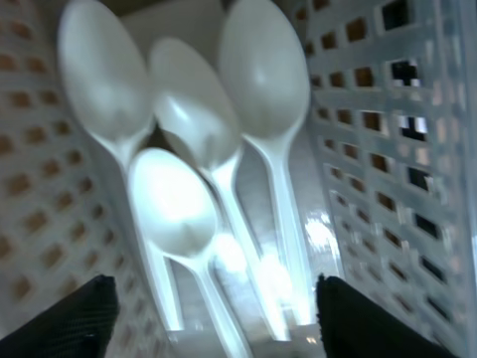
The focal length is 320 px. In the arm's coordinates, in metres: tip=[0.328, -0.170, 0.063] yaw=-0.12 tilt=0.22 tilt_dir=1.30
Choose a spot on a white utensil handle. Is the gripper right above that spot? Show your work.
White utensil handle: pixel (223, 313)
Spot straight below the gripper: (206, 211)
Offset right in the image ~ 0.010 m
Offset up in the image ~ -0.062 m
Image right, in the arm's axes = (cos(yaw), sin(yaw)) = (cos(-0.12), sin(-0.12)) = (0.993, -0.120)
Image up, in the arm's axes = (-sin(yaw), cos(yaw)) = (0.120, 0.993)
Move = offset right * image right + offset up * image up = 0.010 * (0.993, -0.120) + (-0.062) * (0.120, 0.993) = (0.002, -0.063) m
New position = tip + move = (0.328, -0.170) + (0.002, -0.063) = (0.330, -0.233) m
Distance to move = sqrt(0.002**2 + (-0.063)**2) = 0.063 m
Lined up (within 0.02 m)? 0.063 >= 0.02, so no
